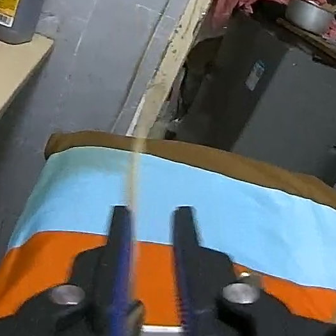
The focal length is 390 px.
What's the z-distance of the point at (53, 79) from the camera, in inches? Return JSON.
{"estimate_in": 29.0}
How far off is the point at (291, 120) from whoever took this picture, in inches? Return JSON.
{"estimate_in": 48.4}
Which would the camera see as farther away: the point at (125, 41) or the point at (294, 250)? Return JSON.
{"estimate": "point at (125, 41)"}
